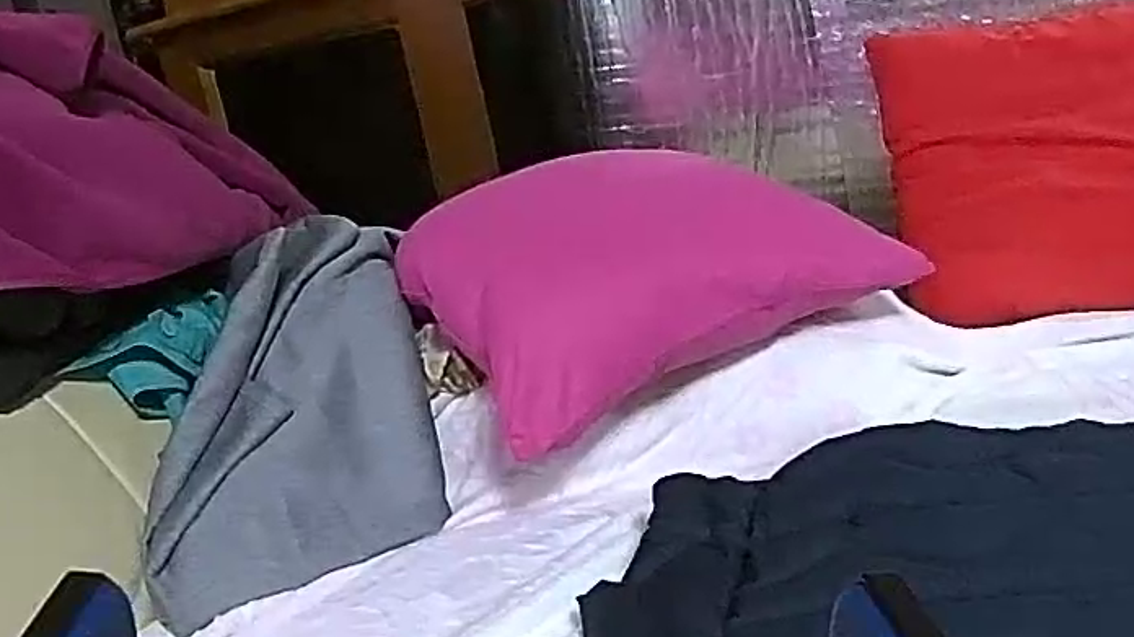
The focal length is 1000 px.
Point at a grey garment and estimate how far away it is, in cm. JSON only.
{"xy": [298, 421], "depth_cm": 84.5}
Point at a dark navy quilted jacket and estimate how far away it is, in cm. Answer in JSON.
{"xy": [1015, 632], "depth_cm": 43.9}
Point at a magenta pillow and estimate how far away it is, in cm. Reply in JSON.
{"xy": [624, 274], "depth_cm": 79.0}
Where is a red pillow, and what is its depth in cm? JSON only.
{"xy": [1048, 160], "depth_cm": 95.7}
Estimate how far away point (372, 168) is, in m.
1.189
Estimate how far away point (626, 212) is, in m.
0.842
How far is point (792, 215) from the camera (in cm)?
83.3
